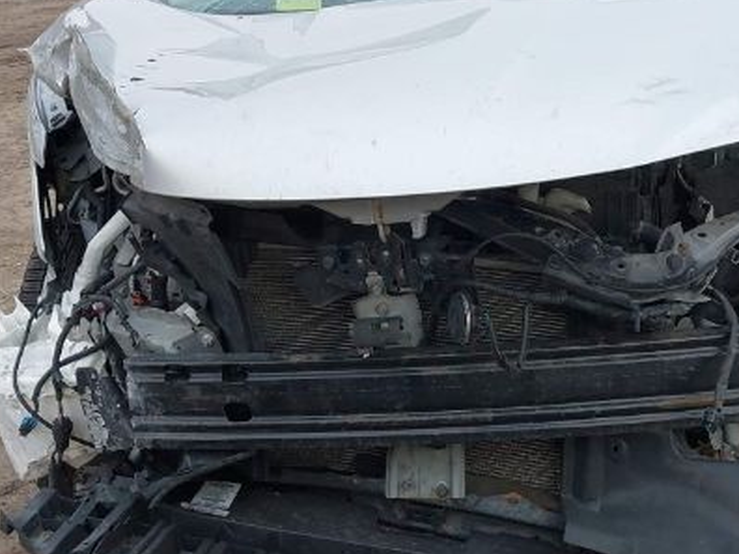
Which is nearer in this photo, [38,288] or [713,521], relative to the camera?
[713,521]

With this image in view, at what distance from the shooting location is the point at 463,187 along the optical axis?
1827mm

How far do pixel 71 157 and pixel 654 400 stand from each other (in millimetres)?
1448

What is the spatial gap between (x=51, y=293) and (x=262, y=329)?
73 cm

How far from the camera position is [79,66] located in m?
2.44

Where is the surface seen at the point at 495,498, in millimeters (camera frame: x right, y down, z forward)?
(256, 447, 2307)

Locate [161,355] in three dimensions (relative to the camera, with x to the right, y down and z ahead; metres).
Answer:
(-0.39, 0.15, 2.21)

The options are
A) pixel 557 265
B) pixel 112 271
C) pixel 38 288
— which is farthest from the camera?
pixel 38 288

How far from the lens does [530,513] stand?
90.0 inches

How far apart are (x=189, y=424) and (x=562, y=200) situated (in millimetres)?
816

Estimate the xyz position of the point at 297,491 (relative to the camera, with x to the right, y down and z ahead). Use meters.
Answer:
(-0.15, 0.45, 2.43)

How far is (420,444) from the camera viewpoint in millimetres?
2142

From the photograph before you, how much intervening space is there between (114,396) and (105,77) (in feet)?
2.12

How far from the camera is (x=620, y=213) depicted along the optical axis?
2.14 meters

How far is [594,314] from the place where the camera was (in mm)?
2052

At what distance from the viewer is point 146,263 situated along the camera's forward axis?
2.32 metres

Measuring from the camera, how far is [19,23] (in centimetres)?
1273

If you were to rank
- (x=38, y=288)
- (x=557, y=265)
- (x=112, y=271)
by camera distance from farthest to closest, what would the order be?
(x=38, y=288) > (x=112, y=271) > (x=557, y=265)

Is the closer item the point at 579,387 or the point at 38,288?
the point at 579,387

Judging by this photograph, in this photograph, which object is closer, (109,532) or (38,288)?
(109,532)

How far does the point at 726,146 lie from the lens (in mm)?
2000

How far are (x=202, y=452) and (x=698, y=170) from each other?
1.11 metres

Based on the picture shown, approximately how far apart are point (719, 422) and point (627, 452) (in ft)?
0.71
